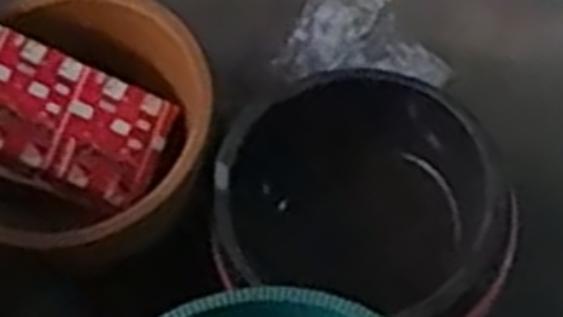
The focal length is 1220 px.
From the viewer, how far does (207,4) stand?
162.3 cm

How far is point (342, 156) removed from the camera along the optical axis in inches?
53.58

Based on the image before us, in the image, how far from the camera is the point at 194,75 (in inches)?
55.72

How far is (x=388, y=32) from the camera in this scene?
1583mm

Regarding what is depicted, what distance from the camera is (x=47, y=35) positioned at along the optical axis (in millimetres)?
1407

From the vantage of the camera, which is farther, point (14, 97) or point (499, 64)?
point (499, 64)

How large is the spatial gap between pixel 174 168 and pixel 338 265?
0.227 metres

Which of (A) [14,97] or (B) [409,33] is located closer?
(A) [14,97]

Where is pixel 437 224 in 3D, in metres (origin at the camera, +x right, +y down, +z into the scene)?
(0.180, 0.076, 1.406)

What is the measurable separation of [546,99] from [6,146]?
690mm

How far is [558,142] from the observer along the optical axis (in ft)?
5.279

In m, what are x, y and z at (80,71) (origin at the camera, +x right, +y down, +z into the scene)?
(-0.232, -0.100, 1.420)

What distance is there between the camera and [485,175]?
1304 mm

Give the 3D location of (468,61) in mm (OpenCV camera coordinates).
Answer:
(248, -128, 1604)

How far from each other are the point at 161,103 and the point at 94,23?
121 mm

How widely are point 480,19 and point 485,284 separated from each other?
0.426 metres

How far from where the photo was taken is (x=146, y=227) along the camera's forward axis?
1.379m

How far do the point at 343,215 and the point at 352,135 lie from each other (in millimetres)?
104

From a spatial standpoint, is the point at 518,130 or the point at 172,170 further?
the point at 518,130

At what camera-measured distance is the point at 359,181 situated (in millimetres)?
1377

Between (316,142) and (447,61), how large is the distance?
32.5 cm
